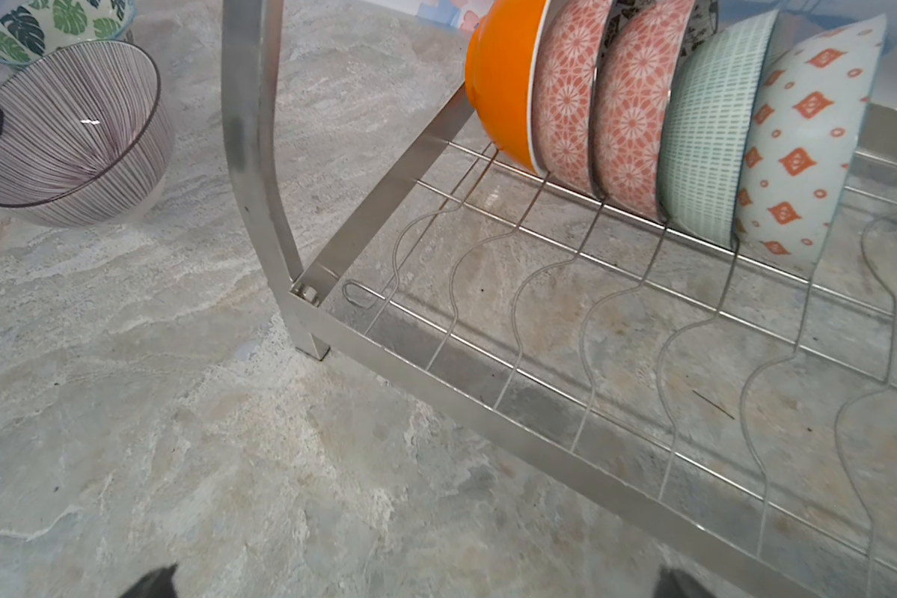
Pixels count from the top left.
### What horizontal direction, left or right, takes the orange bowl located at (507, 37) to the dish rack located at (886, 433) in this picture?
Right.

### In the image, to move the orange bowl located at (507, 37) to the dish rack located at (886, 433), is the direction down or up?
Down.

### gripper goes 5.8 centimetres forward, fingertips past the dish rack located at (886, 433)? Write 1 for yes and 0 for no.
0

